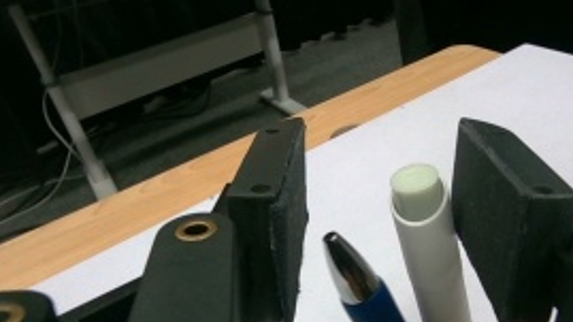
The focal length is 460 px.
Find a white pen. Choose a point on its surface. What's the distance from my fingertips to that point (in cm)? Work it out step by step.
Where the fingertips would meet: pixel (387, 187), depth ≈ 11.2 cm
White pen: pixel (420, 199), depth ≈ 9.9 cm
Forward = object depth − fingertip depth = 9.9 − 11.2 = -1.3 cm
Right of the fingertips ≈ 0.6 cm
Down from the fingertips ≈ 0.2 cm
Distance = √(forward² + right² + down²) = √((-1.3)² + 0.6² + 0.2²) = 1.4 cm
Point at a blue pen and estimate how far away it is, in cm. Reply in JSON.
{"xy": [367, 301], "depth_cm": 9.2}
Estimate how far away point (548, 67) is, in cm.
47.4
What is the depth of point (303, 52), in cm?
232.1
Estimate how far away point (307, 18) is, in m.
2.31
